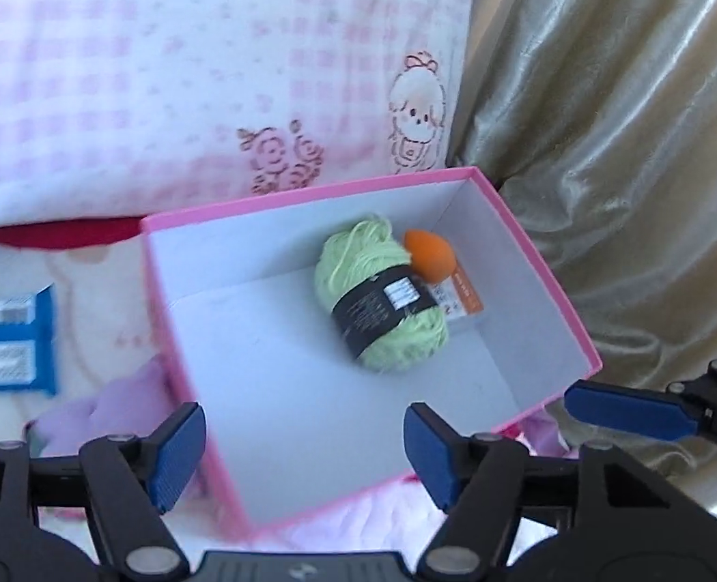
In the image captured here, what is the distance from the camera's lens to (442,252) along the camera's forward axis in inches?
16.48

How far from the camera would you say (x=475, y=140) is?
27.61 inches

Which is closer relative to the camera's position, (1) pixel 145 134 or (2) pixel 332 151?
(1) pixel 145 134

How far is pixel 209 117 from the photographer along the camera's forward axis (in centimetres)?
38.8

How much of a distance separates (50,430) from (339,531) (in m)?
0.213

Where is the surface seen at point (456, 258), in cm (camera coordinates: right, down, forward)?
(9.2, -3.0, 47.0)

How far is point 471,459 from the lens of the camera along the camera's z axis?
0.344 ft

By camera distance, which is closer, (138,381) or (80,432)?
(80,432)

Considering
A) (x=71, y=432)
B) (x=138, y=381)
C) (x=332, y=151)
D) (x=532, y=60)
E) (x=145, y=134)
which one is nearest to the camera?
(x=71, y=432)

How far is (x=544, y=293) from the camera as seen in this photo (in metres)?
0.393

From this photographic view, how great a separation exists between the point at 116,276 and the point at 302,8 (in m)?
0.278

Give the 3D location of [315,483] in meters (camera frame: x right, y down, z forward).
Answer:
(-0.029, 0.142, 0.357)

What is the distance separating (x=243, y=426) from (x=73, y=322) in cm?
15.5

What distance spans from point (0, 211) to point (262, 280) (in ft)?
0.732

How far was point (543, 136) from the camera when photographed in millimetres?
703

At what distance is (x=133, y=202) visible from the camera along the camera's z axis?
38.6 centimetres

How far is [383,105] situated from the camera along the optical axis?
47.0 cm
